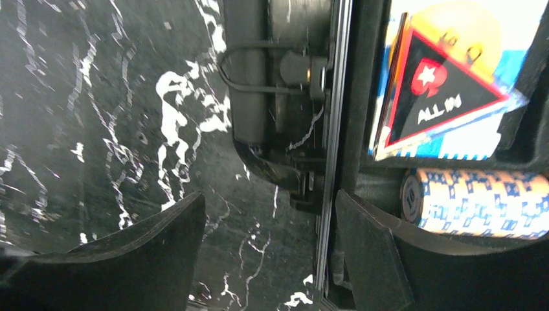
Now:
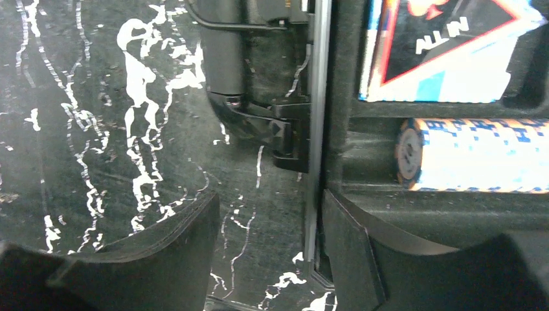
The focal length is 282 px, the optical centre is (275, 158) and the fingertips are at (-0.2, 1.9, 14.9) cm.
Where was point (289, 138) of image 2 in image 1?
[305, 184]
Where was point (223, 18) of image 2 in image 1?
[251, 81]
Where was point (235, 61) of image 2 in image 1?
[260, 117]
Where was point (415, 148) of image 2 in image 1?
[417, 196]
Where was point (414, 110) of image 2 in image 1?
[416, 162]
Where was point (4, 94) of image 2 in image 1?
[55, 131]
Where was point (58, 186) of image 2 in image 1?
[95, 209]
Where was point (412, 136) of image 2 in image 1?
[414, 183]
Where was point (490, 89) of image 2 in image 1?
[483, 146]
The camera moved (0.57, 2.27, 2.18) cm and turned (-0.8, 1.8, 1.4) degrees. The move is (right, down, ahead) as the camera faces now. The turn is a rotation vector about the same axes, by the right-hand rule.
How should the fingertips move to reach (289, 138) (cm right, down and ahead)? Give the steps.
Same point in image 1: (305, 184)
Lens distortion: small
Without the rotation = (305, 184) rotated by (0.8, -1.8, -1.4) degrees = (297, 179)
Disparity in y = 179 - 138 = 41 px
Pixels from centre = 179 - 158 = 21 px
Depth = (focal length × move down - pixels from centre × move ahead) / disparity = (282 × 2.27 - 21 × 2.18) / 41 = (640.14 - 45.78) / 41 = 594.36 / 41 = 14.5 cm
Right of the camera = (x - centre x) × depth / focal length = (289 - 275) × 14.5 / 282 = 0.7 cm
Down from the camera = (y - centre y) × depth / focal length = (138 - 158) × 14.5 / 282 = -1.0 cm
Offset = (right, down, depth) - fingertips = (0.7, -1.0, 14.5) - (-0.2, 1.9, 14.9) = (0.9, -2.9, -0.4) cm
Between the fingers? no
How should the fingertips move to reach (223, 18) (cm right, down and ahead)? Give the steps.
Same point in image 1: (251, 81)
Lens distortion: small
Without the rotation = (251, 81) rotated by (0.8, -1.8, -1.4) degrees = (240, 77)
Disparity in y = 77 - 18 = 59 px
Pixels from centre = 77 - 158 = -81 px
Depth = (focal length × move down - pixels from centre × move ahead) / disparity = (282 × 2.27 - (-81) × 2.18) / 59 = (640.14 - (-176.58)) / 59 = 816.72 / 59 = 13.8 cm
Right of the camera = (x - centre x) × depth / focal length = (223 - 275) × 13.8 / 282 = -2.5 cm
Down from the camera = (y - centre y) × depth / focal length = (18 - 158) × 13.8 / 282 = -6.9 cm
Offset = (right, down, depth) - fingertips = (-2.5, -6.9, 13.8) - (-0.2, 1.9, 14.9) = (-2.3, -8.8, -1.1) cm
Between the fingers? no
